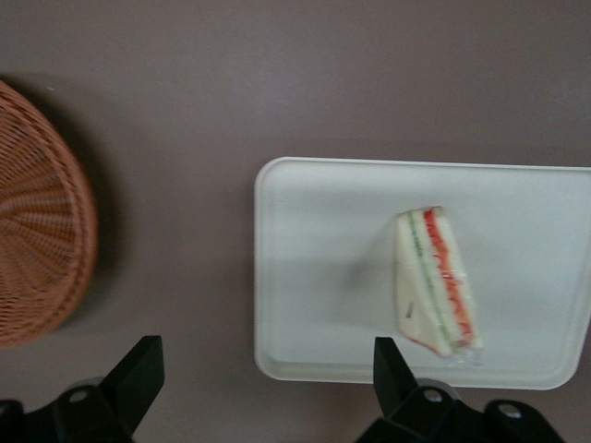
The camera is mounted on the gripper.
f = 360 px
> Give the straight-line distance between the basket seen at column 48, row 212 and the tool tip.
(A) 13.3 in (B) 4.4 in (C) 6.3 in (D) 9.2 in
(A) 13.3 in
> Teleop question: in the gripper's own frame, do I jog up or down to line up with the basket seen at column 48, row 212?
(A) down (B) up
(B) up
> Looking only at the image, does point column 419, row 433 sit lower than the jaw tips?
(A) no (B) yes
(B) yes
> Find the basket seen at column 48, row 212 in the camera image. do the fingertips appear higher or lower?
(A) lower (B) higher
(A) lower
